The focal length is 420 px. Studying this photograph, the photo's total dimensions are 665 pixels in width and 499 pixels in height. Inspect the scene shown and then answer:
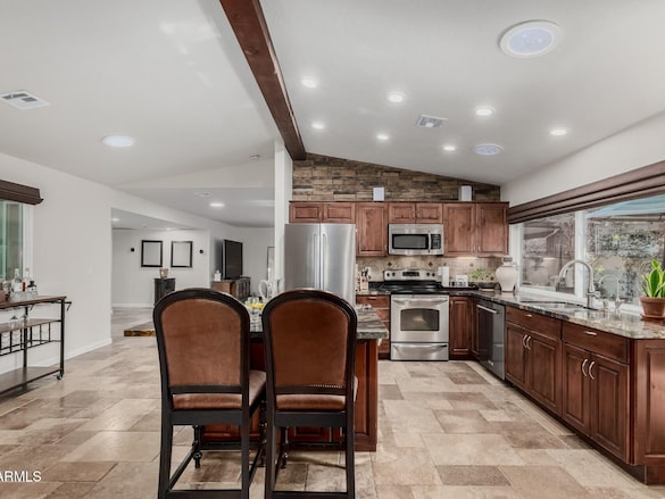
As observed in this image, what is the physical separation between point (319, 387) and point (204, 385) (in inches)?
21.5

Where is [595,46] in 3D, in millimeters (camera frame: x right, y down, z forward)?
(1481, -1149, 2388)

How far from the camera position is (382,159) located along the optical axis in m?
5.63

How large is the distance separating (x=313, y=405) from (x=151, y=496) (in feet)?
3.38

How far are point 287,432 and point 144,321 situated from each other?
6.47 meters

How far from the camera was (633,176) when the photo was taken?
10.7 feet

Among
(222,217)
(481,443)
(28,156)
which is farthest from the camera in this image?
(222,217)

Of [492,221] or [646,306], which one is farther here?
[492,221]

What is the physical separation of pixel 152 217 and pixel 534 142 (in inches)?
245

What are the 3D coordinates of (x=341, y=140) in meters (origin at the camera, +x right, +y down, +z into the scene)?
(0.11, -1.32, 5.02)

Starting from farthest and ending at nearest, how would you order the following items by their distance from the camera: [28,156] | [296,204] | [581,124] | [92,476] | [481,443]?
[296,204], [28,156], [581,124], [481,443], [92,476]

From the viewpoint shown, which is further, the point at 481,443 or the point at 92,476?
the point at 481,443

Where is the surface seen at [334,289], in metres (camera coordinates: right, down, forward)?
(0.02, 0.49, 5.09)

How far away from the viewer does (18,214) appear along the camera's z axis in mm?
4511

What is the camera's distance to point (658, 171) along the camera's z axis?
3.01m

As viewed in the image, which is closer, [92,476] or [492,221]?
[92,476]

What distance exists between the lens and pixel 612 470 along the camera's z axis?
8.38ft

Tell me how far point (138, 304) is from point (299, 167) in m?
7.03

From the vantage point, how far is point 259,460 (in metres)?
2.50

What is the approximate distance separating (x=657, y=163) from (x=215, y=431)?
3567 millimetres

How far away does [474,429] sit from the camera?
3133 mm

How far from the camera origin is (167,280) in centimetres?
1021

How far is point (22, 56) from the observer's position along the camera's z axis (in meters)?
2.66
